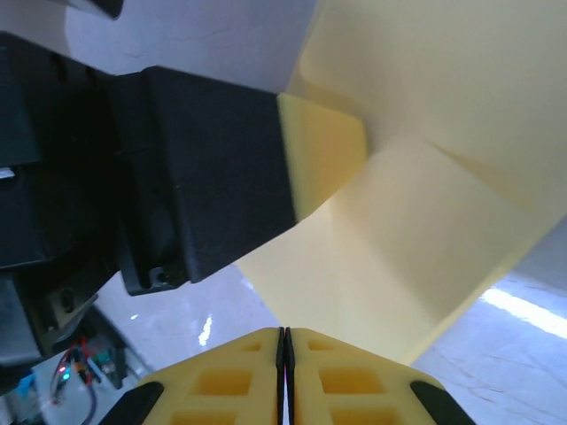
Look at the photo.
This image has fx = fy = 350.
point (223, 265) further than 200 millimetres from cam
No
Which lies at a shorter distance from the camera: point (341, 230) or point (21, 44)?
Point (21, 44)
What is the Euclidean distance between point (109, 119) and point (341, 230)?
90 millimetres
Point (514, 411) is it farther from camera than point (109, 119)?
Yes
